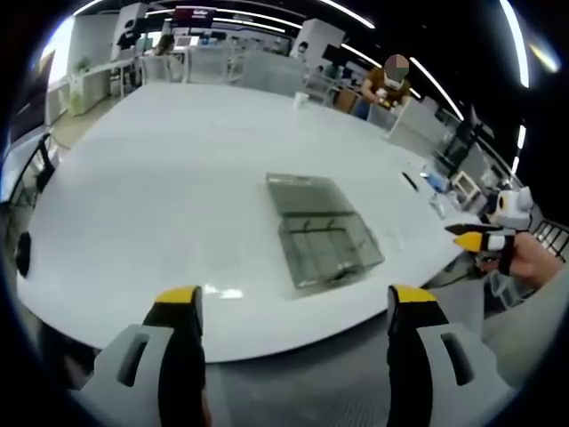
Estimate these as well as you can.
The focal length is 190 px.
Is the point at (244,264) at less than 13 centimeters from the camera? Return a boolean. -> False
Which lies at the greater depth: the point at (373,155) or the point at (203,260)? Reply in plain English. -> Comparing the point at (373,155) with the point at (203,260), the object at greater depth is the point at (373,155).
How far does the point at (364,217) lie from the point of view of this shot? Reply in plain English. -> Along the camera's viewing axis, the point at (364,217) is 44.1 centimeters out.
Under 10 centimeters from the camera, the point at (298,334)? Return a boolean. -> False
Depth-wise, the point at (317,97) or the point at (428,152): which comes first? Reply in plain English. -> Comparing how far the point at (317,97) and the point at (428,152) are from the camera, the nearer is the point at (428,152).
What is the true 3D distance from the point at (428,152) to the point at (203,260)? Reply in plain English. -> The Euclidean distance from the point at (428,152) to the point at (203,260) measures 176.0 centimeters.
